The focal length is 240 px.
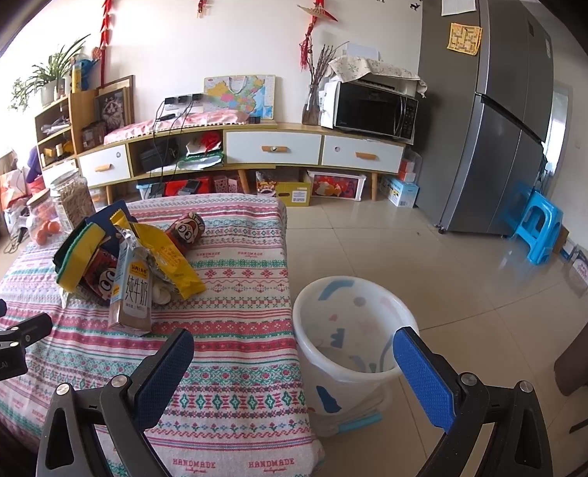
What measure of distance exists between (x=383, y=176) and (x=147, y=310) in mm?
1576

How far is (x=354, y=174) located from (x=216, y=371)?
128.7 cm

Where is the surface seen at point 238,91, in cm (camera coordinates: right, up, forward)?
(-31.1, 85.2, 116.1)

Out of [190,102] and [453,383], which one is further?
[190,102]

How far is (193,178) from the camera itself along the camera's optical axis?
119.2 centimetres

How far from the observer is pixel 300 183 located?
118.7 cm

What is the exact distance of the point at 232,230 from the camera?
434 millimetres

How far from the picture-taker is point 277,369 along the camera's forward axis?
8.93 inches

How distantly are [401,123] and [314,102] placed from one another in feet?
1.64

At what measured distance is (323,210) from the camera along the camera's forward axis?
1.24 m

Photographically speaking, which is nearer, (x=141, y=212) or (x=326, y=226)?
(x=141, y=212)

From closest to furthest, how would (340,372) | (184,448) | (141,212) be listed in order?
(184,448)
(340,372)
(141,212)

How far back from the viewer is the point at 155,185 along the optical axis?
3.612 feet

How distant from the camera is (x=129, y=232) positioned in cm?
23.4

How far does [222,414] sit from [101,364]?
0.549 feet

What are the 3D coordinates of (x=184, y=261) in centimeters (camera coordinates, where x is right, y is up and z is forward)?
(-15.1, -2.9, 30.4)

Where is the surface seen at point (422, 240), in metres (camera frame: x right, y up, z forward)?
(0.649, 0.002, 1.088)

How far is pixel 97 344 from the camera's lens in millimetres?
207

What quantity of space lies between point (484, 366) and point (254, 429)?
77.5 centimetres

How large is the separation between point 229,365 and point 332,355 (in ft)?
0.95

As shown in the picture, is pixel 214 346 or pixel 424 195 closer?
pixel 214 346

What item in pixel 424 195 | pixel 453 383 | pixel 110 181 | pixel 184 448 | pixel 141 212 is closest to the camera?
pixel 453 383

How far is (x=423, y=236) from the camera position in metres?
1.12
